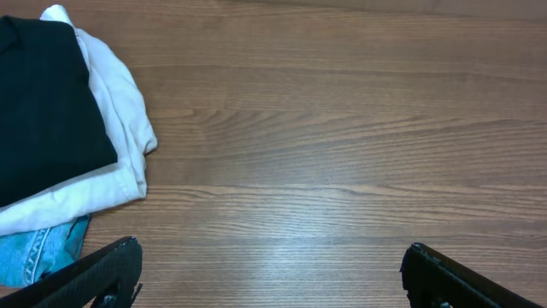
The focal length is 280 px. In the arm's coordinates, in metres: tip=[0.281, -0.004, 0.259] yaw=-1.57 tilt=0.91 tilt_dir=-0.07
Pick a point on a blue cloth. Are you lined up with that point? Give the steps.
Blue cloth: pixel (38, 251)
Spot straight below the gripper: (251, 277)
Gap right in the picture ≈ -0.229 m
Gap up in the picture ≈ 0.020 m
Picture right, in the arm's axes = (cos(yaw), sin(yaw)) = (cos(-1.57), sin(-1.57)) = (0.001, -1.000)
Picture up, in the arm's axes = (-sin(yaw), cos(yaw)) = (1.000, 0.001)
Move = gap right · picture right + gap up · picture up = -0.229 · (0.001, -1.000) + 0.020 · (1.000, 0.001) = (0.020, 0.229) m
Target = tip + move = (0.281, -0.004) + (0.020, 0.229) = (0.301, 0.225) m
Length of the move = √(0.020² + 0.229²) = 0.230 m
Lined up (within 0.02 m)? 0.230 ≥ 0.02, so no
